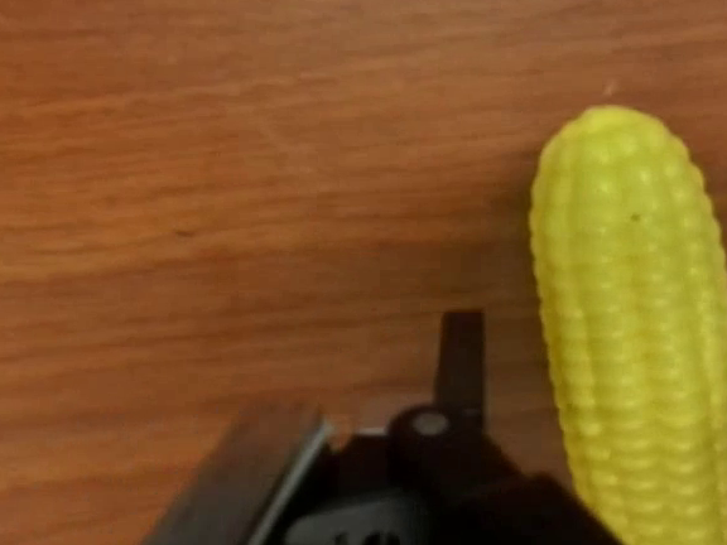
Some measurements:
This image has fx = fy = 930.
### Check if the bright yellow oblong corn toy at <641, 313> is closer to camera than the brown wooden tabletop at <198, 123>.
Yes

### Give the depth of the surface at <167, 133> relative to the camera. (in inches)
7.6 inches

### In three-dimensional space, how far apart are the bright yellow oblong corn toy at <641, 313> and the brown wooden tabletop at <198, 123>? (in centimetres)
9.5 centimetres

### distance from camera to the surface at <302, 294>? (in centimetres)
19.7 centimetres

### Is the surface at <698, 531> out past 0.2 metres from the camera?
No

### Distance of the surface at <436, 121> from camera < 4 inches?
No

